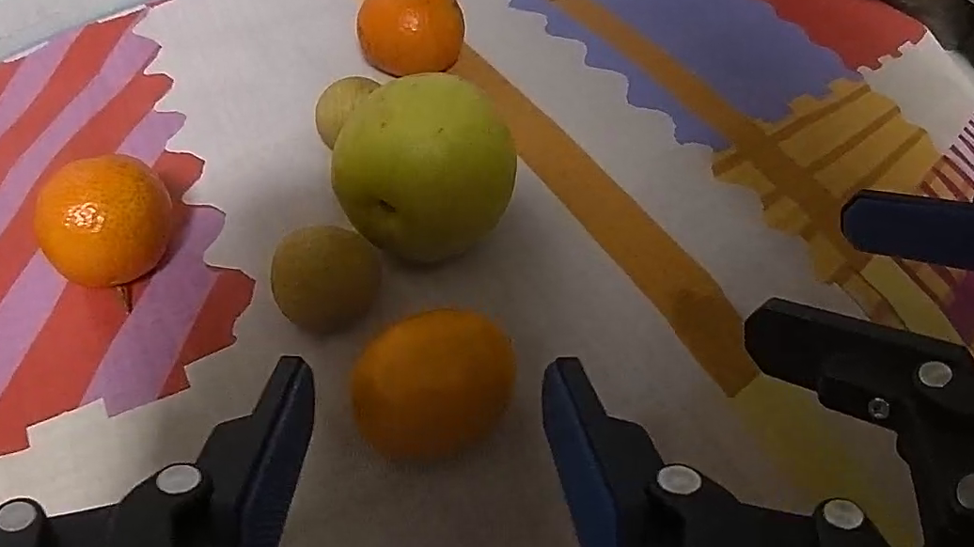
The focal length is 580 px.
Input: On the screen, which way vertically is the big green pear at (423, 180) from the brown kiwi at (324, 277)? Up or down?
Options: down | up
Output: up
Input: For horizontal centring in the photo, must the brown kiwi at (324, 277) travel left or right?
Options: left | right
Output: right
Input: Is the brown kiwi at (324, 277) over 70 mm across?
Options: Yes | No
Output: No
